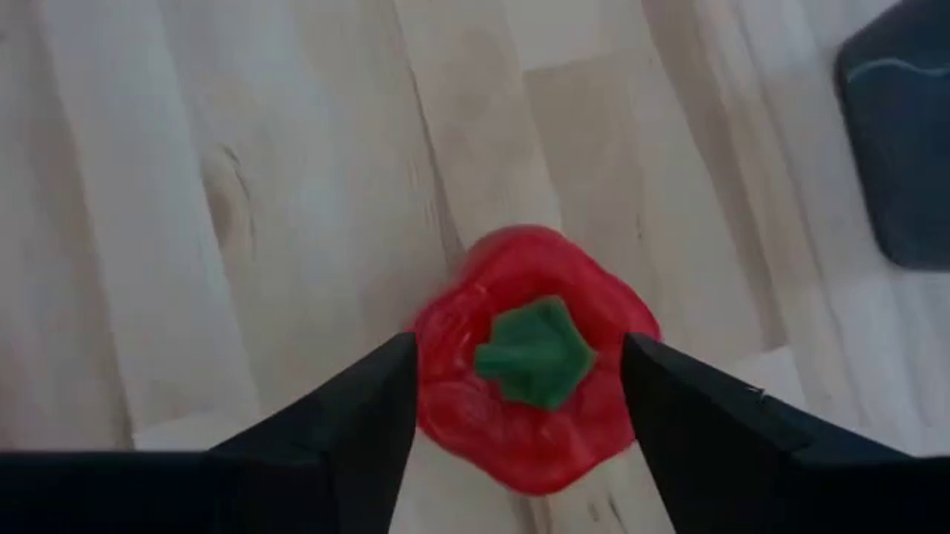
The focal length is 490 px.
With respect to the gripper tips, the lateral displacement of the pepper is 2 mm right.
